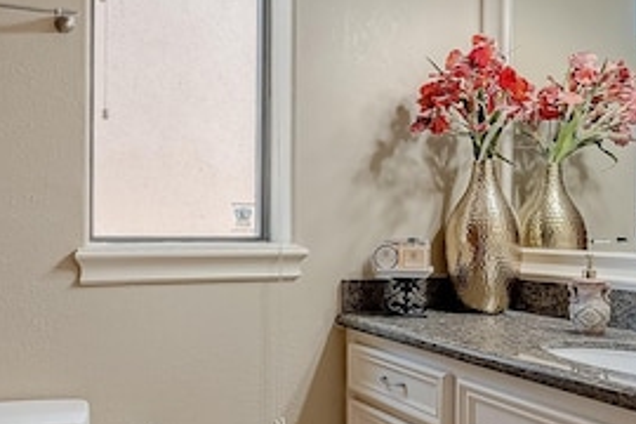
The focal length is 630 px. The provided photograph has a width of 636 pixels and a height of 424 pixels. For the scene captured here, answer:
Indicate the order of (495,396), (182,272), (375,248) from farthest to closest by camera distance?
(375,248) > (182,272) > (495,396)

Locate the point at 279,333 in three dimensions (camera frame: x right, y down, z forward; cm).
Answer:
(-13, 35, 179)

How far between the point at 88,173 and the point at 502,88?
119cm

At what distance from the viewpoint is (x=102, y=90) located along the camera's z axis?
1637mm

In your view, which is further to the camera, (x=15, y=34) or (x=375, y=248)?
(x=375, y=248)

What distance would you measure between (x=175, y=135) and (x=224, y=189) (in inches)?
8.5

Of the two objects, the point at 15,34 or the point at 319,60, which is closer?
the point at 15,34

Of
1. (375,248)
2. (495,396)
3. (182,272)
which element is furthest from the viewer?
(375,248)

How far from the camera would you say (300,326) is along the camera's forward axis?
1826 mm

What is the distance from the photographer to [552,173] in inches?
81.6

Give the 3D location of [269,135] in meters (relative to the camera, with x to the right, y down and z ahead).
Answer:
(-0.16, -0.22, 1.86)

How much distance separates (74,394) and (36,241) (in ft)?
1.31

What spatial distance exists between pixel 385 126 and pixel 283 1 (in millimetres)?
481

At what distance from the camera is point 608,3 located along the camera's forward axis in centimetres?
202

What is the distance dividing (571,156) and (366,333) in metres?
0.83

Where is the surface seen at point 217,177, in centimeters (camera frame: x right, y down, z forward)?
(-31, -10, 182)

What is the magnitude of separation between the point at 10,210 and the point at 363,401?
1.08m

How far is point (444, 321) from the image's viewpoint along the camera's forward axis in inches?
70.8

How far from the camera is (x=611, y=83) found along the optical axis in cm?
194

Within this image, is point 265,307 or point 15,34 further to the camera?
point 265,307

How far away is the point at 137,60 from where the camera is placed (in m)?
1.69

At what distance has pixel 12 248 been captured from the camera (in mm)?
1403

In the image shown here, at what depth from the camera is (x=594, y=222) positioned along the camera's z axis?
6.57 feet
